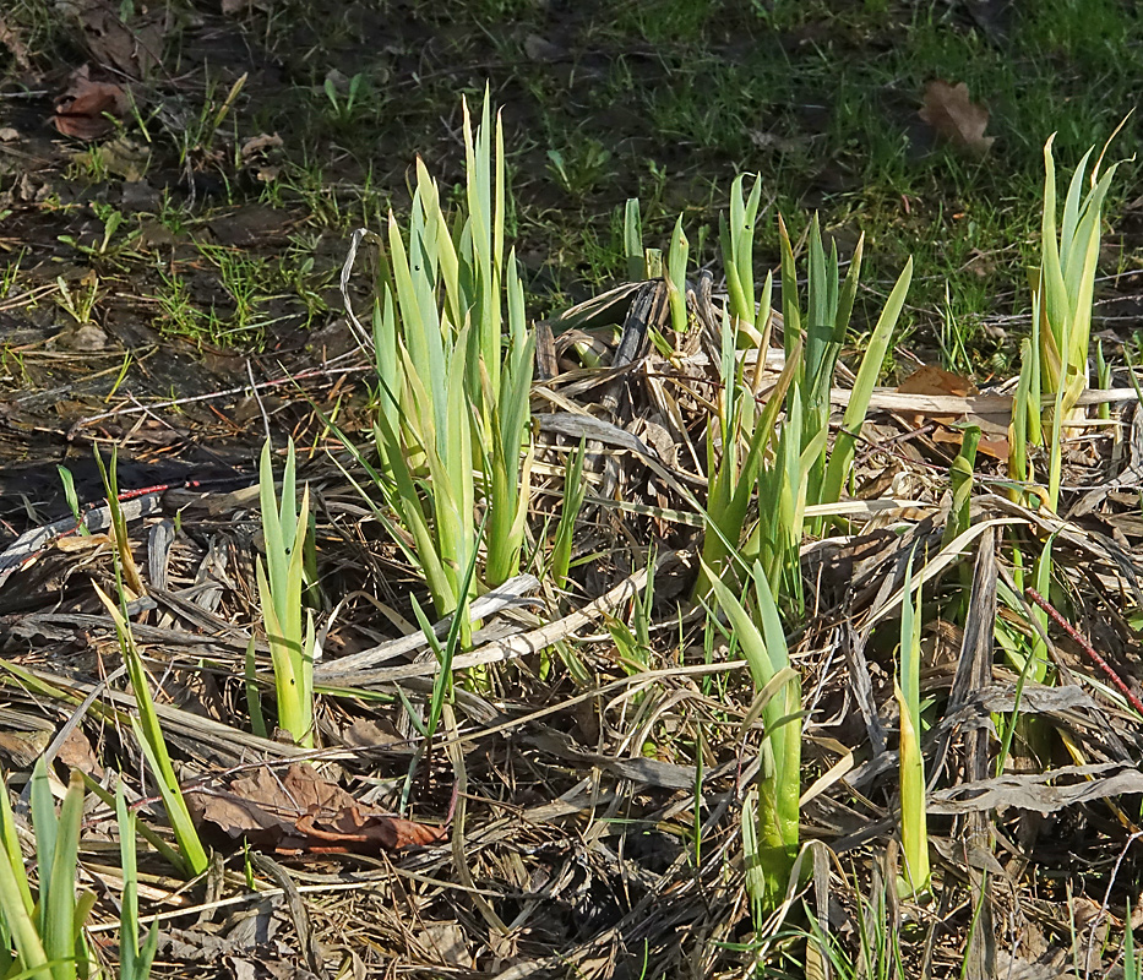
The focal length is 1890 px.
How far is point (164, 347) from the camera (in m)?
1.40
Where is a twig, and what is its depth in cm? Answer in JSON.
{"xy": [217, 395], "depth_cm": 125.5}
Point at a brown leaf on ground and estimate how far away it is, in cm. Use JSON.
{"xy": [303, 815], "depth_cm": 87.9}
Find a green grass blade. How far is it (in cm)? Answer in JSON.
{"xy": [864, 391], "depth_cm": 97.2}
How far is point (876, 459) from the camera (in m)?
1.07
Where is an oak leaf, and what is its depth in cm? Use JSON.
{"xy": [957, 116], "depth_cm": 158.9}
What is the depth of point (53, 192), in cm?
154.8
